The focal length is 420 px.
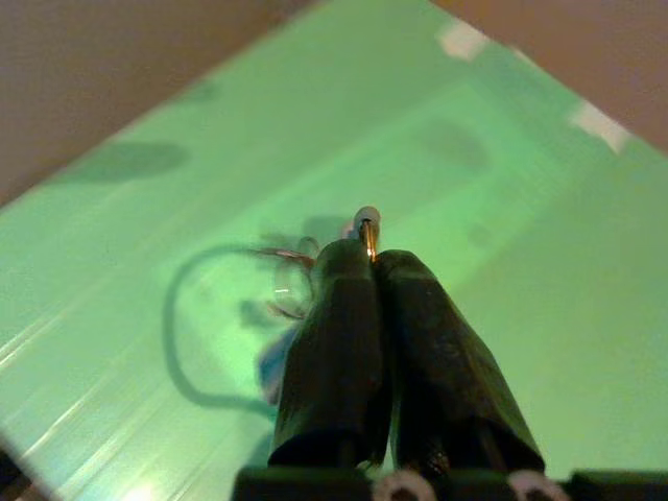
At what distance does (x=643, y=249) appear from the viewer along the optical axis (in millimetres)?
295

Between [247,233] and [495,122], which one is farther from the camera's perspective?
[495,122]

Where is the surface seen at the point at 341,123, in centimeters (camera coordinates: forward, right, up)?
(30.6, 0.5, 8.9)

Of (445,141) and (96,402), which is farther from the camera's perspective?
(445,141)

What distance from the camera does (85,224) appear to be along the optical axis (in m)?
0.254

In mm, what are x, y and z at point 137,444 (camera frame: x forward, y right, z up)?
(211, -99, -100)

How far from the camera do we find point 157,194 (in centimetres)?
26.6

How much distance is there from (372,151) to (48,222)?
0.211m

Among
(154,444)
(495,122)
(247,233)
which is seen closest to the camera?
(154,444)

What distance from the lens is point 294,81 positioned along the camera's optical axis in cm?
31.7

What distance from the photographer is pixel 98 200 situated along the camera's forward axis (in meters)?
0.261

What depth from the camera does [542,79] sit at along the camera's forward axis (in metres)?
0.349

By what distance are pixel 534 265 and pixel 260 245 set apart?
180 mm

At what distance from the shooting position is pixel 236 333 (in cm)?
23.7

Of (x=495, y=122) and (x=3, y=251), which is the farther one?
(x=495, y=122)

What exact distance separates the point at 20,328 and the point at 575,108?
0.416 m

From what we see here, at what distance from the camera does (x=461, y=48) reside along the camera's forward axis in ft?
1.158

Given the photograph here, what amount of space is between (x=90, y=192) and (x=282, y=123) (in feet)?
0.435

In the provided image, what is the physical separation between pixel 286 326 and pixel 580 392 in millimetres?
178

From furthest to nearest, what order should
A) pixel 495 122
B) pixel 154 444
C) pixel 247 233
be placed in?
pixel 495 122, pixel 247 233, pixel 154 444

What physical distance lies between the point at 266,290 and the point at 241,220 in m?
0.049

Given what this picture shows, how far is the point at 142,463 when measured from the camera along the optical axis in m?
0.208

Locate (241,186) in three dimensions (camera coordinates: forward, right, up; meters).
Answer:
(0.275, -0.060, 0.039)
